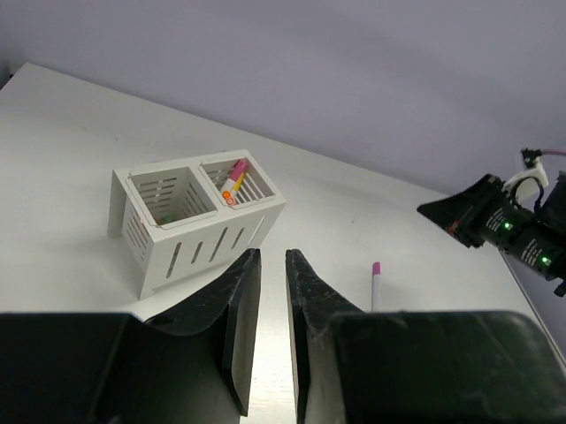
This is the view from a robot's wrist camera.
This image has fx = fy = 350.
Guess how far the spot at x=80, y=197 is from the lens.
48.6cm
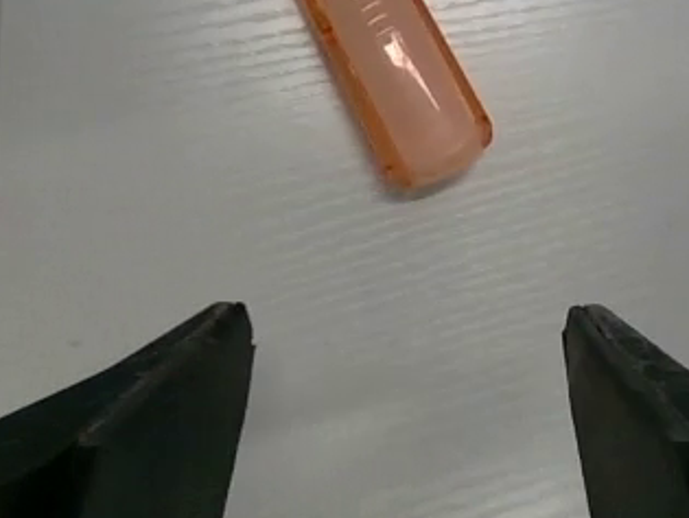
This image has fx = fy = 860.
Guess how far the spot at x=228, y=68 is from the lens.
19.7cm
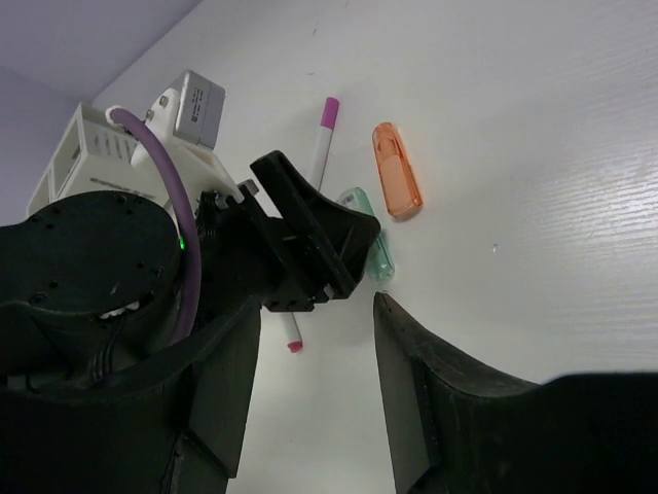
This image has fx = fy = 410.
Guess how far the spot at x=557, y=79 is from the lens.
26.1cm
